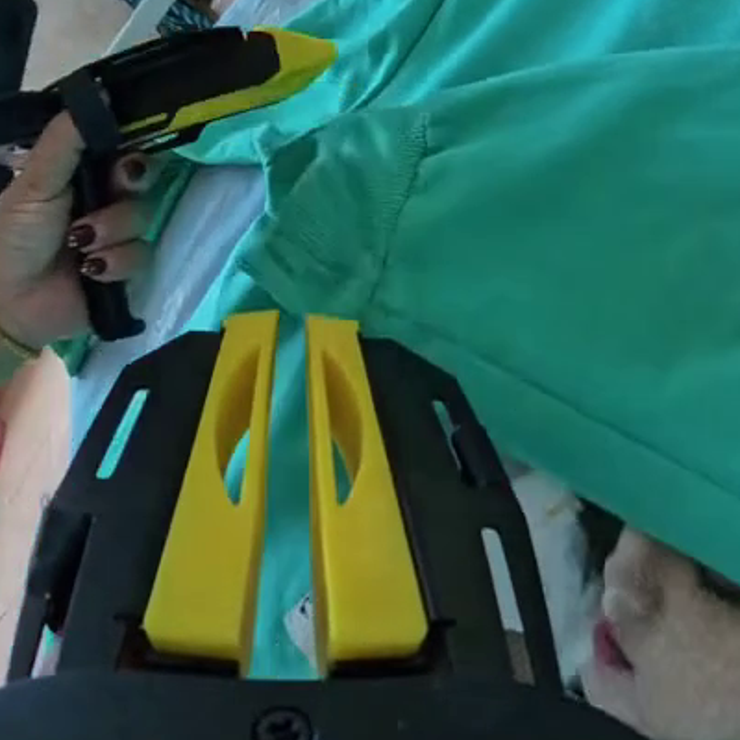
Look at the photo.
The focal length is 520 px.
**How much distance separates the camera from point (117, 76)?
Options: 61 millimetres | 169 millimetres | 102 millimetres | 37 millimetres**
169 millimetres

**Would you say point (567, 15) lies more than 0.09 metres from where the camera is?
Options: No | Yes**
Yes

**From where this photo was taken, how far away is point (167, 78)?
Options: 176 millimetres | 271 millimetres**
176 millimetres

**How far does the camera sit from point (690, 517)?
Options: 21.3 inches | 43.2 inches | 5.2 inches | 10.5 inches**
5.2 inches

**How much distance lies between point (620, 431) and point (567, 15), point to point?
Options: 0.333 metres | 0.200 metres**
0.200 metres

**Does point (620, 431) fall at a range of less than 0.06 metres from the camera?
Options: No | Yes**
No

